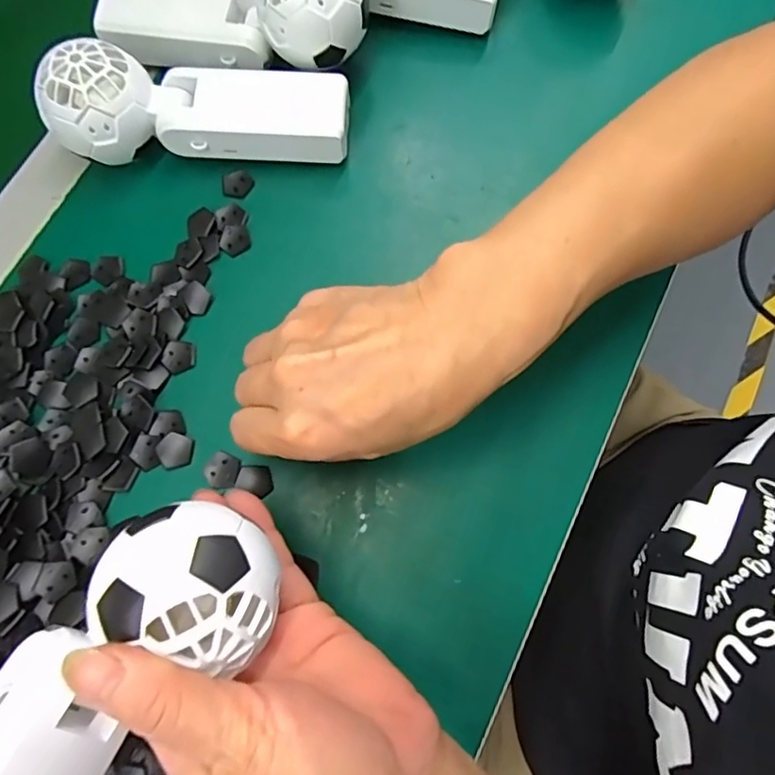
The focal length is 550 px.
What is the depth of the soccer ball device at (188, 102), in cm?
31.8
